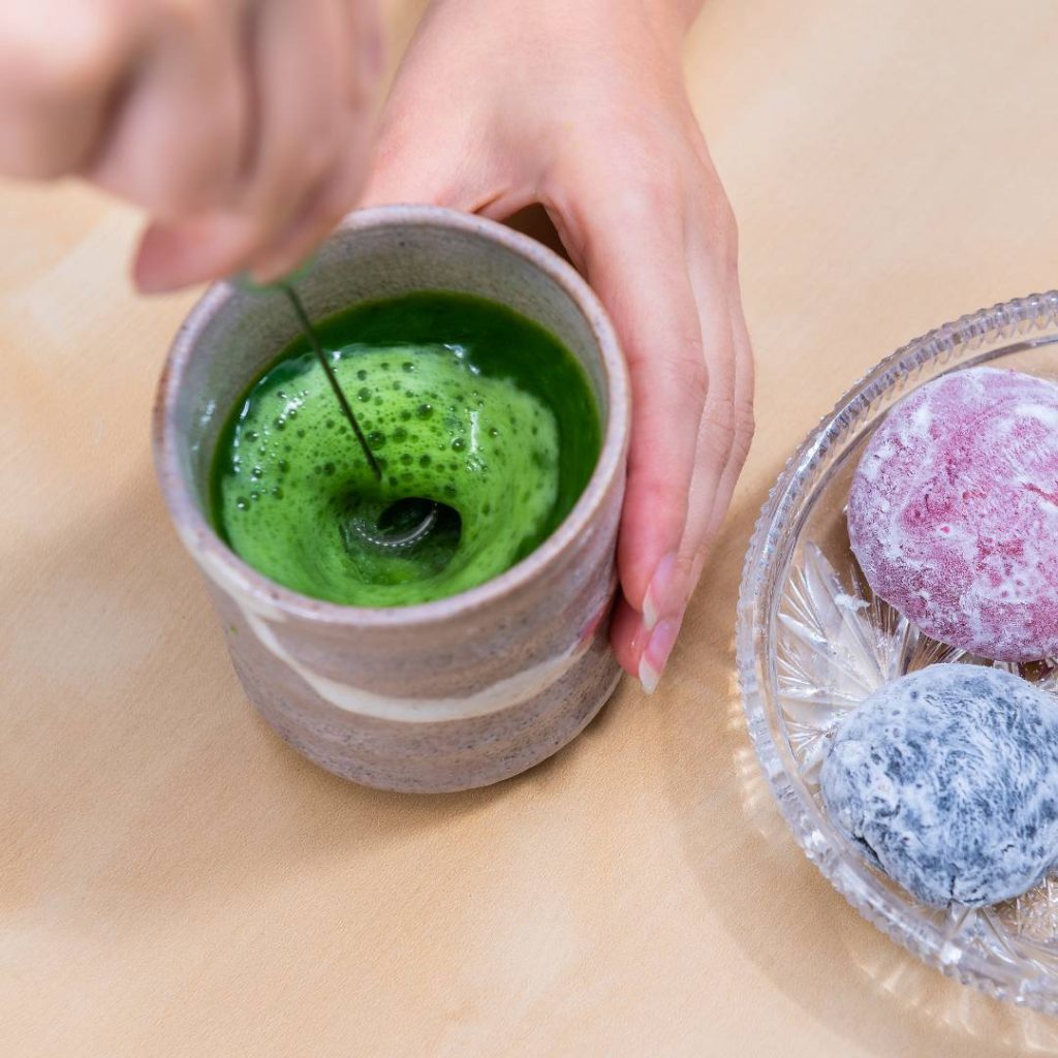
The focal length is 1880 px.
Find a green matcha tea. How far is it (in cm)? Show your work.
Pixel: (425, 441)
Opposite edges: (215, 518), (586, 387)
Apparent size = sqrt((586 - 215)^2 + (518 - 387)^2) = 393 px
True size ≈ 7.4 cm
Depth = focal length * true size / apparent size = 1880 * 7.4 / 393 = 35.4 cm
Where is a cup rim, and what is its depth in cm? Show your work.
Pixel: (448, 603)
Opposite edges: (178, 531), (618, 345)
Apparent size = sqrt((618 - 178)^2 + (531 - 345)^2) = 478 px
True size ≈ 7.8 cm
Depth = focal length * true size / apparent size = 1880 * 7.8 / 478 = 30.7 cm
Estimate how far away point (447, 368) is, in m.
0.358
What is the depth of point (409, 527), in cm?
37.0
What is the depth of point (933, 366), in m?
0.418
